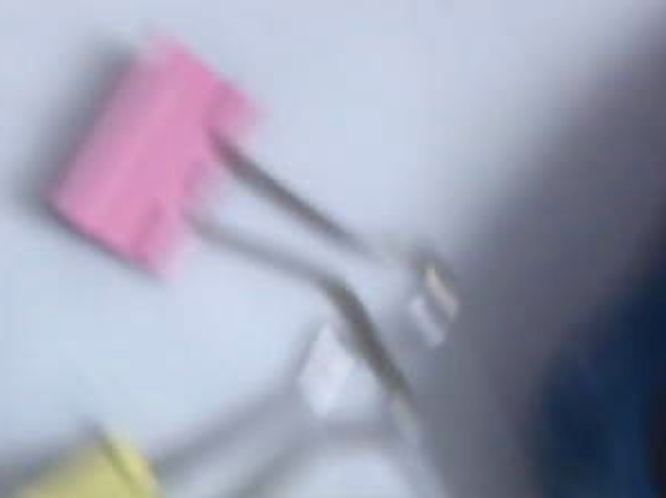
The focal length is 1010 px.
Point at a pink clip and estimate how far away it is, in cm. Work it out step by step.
Pixel: (144, 169)
Endpoints: (100, 243), (208, 67)
Size in the image = sqrt((208 - 100)**2 + (243 - 67)**2) = 206 px
True size ~ 2.6 cm
Depth = focal length * true size / size in the image = 1010 * 2.6 / 206 = 12.7 cm
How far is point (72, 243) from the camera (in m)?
0.129
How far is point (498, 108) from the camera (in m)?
0.132
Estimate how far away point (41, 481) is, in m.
0.126
